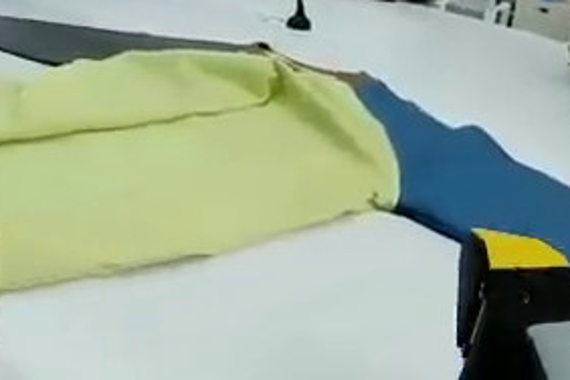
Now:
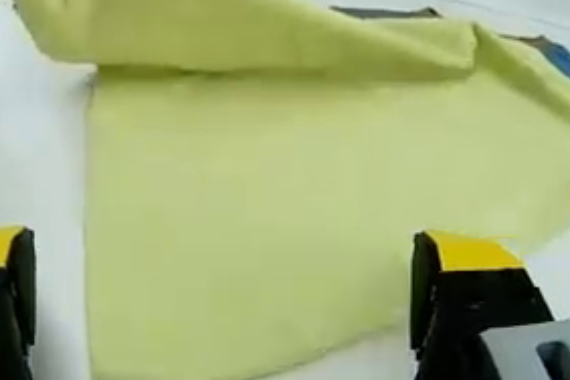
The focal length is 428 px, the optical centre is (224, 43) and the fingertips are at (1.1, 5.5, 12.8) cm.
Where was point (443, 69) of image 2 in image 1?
[240, 100]
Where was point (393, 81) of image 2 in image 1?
[196, 108]
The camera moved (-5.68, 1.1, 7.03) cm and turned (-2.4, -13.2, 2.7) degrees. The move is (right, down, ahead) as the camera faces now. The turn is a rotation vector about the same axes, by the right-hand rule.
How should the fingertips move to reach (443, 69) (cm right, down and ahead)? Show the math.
Same point in image 1: (240, 100)
Lens distortion: too large to triangulate
Estimated depth ≈ 25.5 cm
Right of the camera ≈ 14.5 cm
Down from the camera ≈ 1.7 cm
Offset = (right, down, depth) - fingertips = (14.5, 1.7, 25.5) - (1.1, 5.5, 12.8) = (13.4, -3.8, 12.7) cm
Between the fingers? no
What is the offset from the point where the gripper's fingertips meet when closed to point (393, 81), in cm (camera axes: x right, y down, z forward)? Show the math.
Same point in image 1: (196, 108)
Lens distortion: too large to triangulate
Estimated depth ≈ 25.6 cm
Right of the camera ≈ 10.7 cm
Down from the camera ≈ 2.5 cm
Offset = (right, down, depth) - fingertips = (10.7, 2.5, 25.6) - (1.1, 5.5, 12.8) = (9.6, -3.0, 12.8) cm
Between the fingers? no
